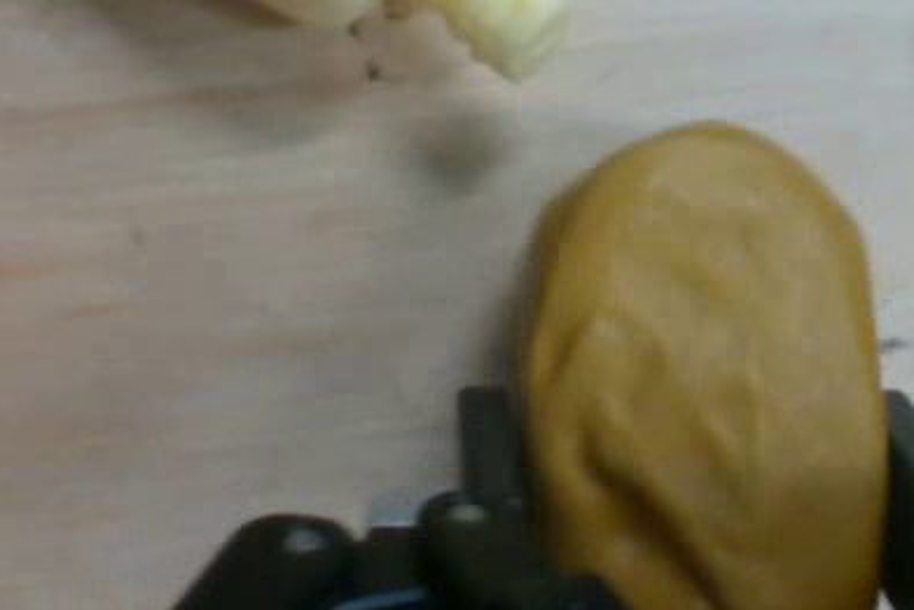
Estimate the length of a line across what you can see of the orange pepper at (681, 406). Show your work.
Real size ≈ 4.2 cm
Opposite edges: (528, 421), (879, 388)
Size in the image = √((879 − 528)² + (421 − 388)²) = 353 px
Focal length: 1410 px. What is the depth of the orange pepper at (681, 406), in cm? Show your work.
Distance from the camera = focal length × real size ÷ size in the image = 1410 × 4.2 ÷ 353 = 16.8 cm
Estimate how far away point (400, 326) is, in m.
0.233
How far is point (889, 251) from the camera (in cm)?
23.4
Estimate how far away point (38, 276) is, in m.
0.237
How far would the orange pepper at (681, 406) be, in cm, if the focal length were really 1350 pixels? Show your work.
Distance from the camera = focal length × real size ÷ size in the image = 1350 × 4.2 ÷ 353 = 16.1 cm
